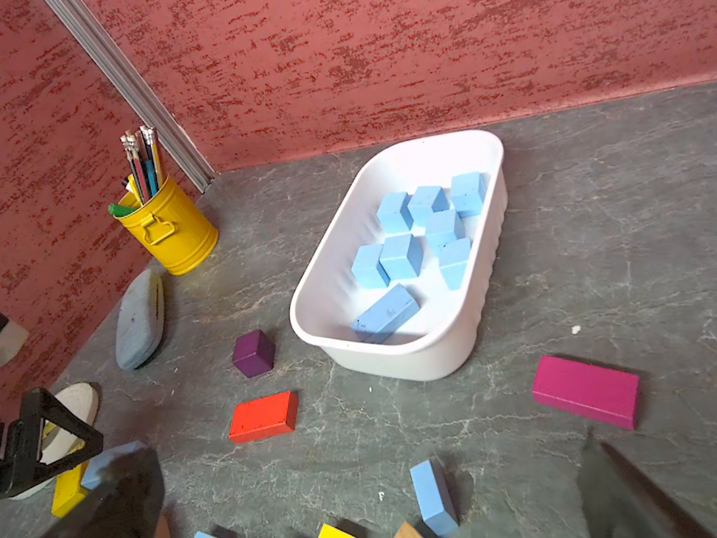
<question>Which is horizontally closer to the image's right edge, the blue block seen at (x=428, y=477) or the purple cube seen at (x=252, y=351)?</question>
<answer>The blue block</answer>
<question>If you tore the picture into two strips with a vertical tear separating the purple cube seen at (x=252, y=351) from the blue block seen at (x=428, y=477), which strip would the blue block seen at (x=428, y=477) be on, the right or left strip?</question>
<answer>Right</answer>
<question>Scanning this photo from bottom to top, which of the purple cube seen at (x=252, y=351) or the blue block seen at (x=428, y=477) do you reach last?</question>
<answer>The purple cube</answer>
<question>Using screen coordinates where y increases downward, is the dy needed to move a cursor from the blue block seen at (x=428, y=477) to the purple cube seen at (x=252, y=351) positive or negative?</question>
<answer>Negative</answer>
